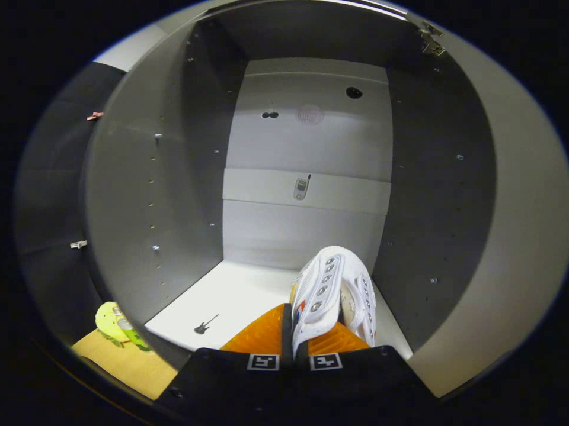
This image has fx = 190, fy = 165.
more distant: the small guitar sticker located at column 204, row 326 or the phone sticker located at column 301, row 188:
phone sticker
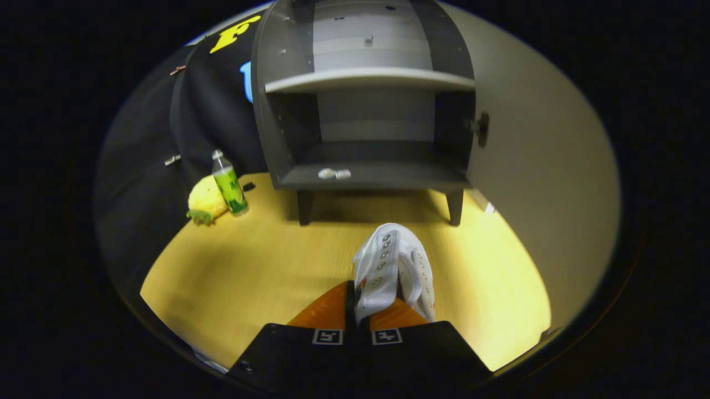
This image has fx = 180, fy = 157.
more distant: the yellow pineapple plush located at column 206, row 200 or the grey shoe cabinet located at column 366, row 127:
grey shoe cabinet
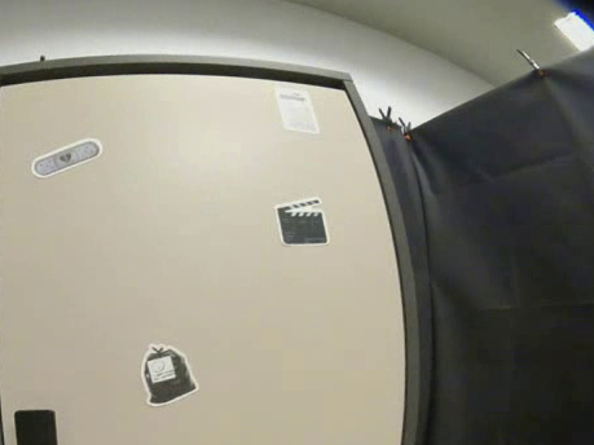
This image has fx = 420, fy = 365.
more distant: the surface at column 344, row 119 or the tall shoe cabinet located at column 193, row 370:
surface at column 344, row 119
